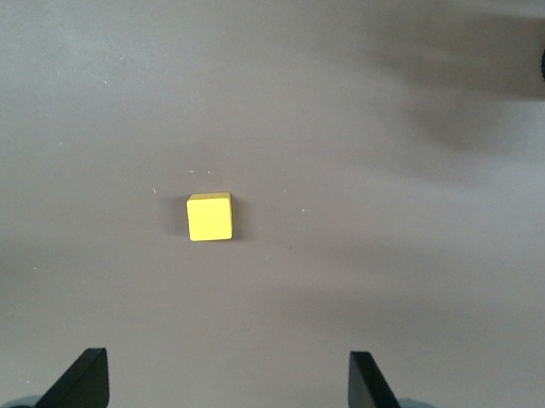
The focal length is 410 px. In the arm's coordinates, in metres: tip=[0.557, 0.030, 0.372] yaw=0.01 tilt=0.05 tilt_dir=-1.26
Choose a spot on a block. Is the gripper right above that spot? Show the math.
Block: pixel (210, 218)
Where the gripper would land: (244, 211)
Error right in the picture ≈ -0.039 m
Error up in the picture ≈ 0.001 m
Picture right, in the arm's axes = (cos(yaw), sin(yaw)) = (cos(0.01), sin(0.01)) = (1.000, 0.010)
Picture up, in the arm's axes = (-sin(yaw), cos(yaw)) = (-0.010, 1.000)
Move = error right * picture right + error up * picture up = -0.039 * (1.000, 0.010) + 0.001 * (-0.010, 1.000) = (-0.039, 0.001) m
New position = tip + move = (0.557, 0.030) + (-0.039, 0.001) = (0.518, 0.031) m
Length of the move = sqrt((-0.039)^2 + 0.001^2) = 0.039 m
Lined up (within 0.02 m)? 0.039 >= 0.02, so no
